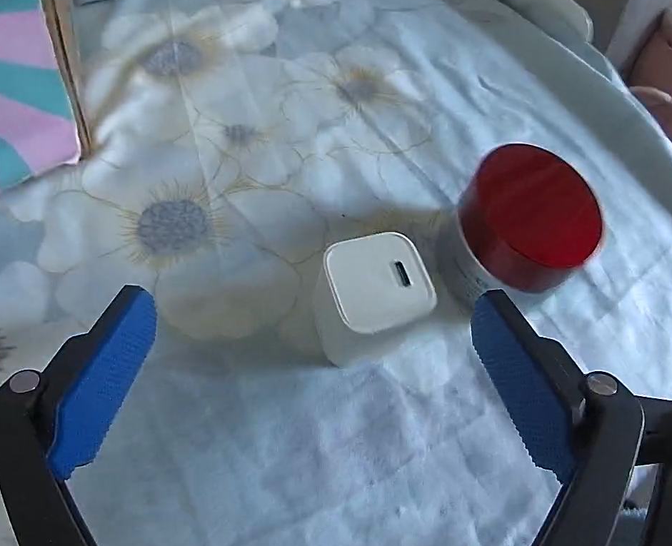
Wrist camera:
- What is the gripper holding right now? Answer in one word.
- Nothing
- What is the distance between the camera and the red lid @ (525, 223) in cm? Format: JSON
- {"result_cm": 13.5}
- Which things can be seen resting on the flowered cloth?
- A white charger, a red-lidded jar and a striped pink-and-teal object
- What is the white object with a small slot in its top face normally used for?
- It is normally plugged into a power outlet to charge devices through a USB cable.
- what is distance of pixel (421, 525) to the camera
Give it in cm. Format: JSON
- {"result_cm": 12.4}
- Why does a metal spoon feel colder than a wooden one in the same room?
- Metal conducts heat away from your hand faster than wood does.
